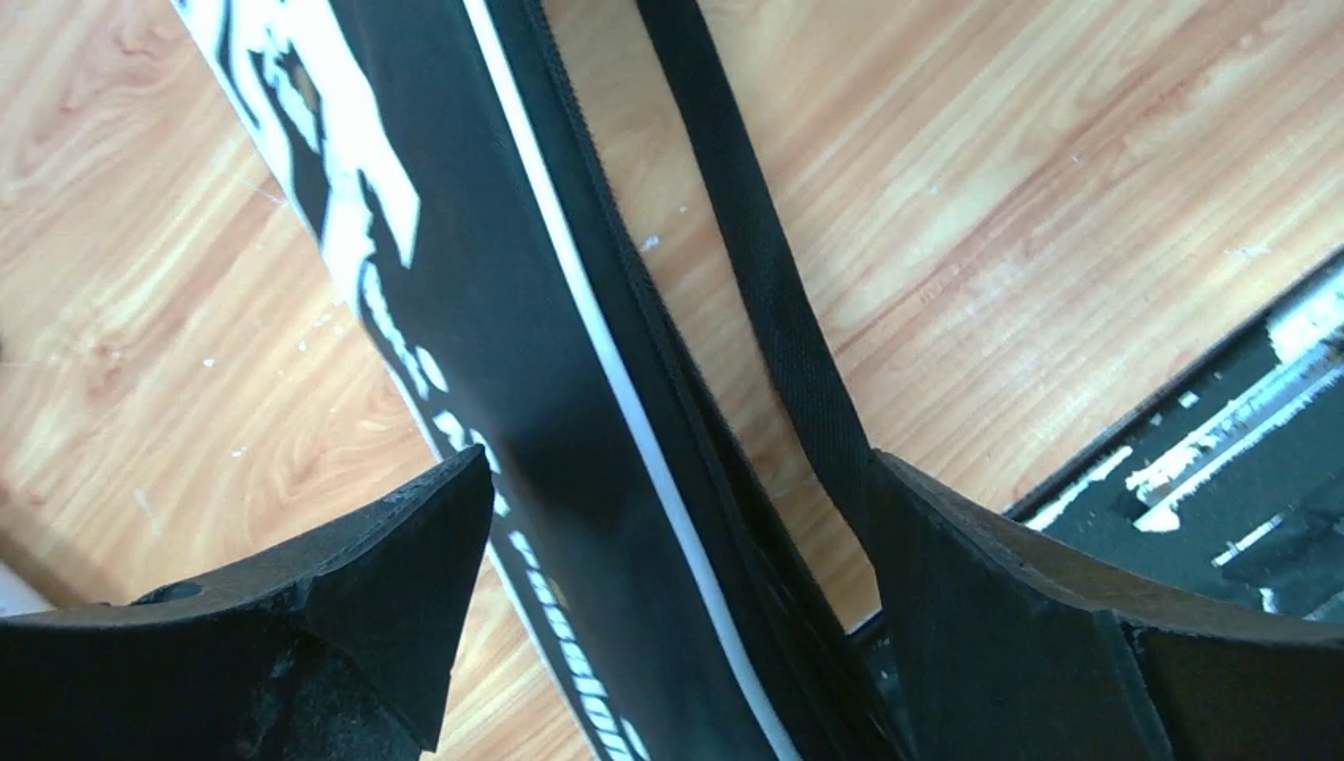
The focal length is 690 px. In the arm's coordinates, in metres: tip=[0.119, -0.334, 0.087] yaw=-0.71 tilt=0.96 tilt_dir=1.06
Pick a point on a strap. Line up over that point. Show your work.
Strap: pixel (809, 387)
Spot straight below the gripper: (739, 452)
Gap right in the image ≈ 0.021 m
Gap up in the image ≈ 0.021 m
Image right, in the arm's axes = (cos(yaw), sin(yaw)) = (cos(-0.71), sin(-0.71)) = (0.758, -0.652)
Image up, in the arm's axes = (-sin(yaw), cos(yaw)) = (0.652, 0.758)
Move = gap right × image right + gap up × image up = 0.021 × (0.758, -0.652) + 0.021 × (0.652, 0.758) = (0.030, 0.002) m
Target = tip + move = (0.119, -0.334) + (0.030, 0.002) = (0.149, -0.332) m
Length of the move = √(0.030² + 0.002²) = 0.030 m
Lined up to begin with (within 0.02 m)? 0.030 ≥ 0.02, so no
